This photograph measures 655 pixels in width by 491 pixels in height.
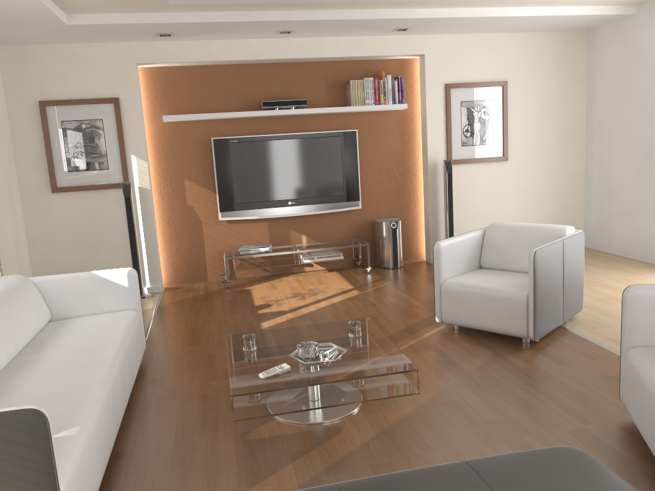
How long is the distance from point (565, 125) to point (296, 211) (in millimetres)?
3294

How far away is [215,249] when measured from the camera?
6258 millimetres

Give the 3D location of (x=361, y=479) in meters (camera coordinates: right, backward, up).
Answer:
(0.11, -1.80, -0.74)

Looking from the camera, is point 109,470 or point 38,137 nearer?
point 109,470

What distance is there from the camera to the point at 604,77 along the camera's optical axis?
6268 mm

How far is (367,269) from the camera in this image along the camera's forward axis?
243 inches

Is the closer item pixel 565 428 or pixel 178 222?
pixel 565 428

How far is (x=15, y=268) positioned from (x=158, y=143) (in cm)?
185

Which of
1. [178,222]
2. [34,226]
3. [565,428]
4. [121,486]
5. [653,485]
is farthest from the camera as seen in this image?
[178,222]

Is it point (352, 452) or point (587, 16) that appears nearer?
point (352, 452)

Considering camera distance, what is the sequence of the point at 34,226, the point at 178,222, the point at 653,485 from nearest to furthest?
the point at 653,485 → the point at 34,226 → the point at 178,222

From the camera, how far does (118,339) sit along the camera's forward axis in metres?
3.22

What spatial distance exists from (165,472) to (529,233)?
3.03 meters

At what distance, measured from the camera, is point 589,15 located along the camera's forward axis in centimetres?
564

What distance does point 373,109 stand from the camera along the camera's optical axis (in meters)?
6.18

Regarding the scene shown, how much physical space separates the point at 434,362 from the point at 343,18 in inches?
127

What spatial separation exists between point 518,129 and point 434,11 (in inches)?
74.9

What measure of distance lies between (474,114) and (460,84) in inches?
14.8

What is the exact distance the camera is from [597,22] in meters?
6.00

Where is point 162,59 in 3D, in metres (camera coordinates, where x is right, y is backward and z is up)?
(-1.63, -5.62, 1.85)

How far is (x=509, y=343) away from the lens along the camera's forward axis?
151 inches

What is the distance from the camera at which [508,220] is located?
6642mm

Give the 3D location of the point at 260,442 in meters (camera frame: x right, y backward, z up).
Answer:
(-0.32, -2.73, -0.95)
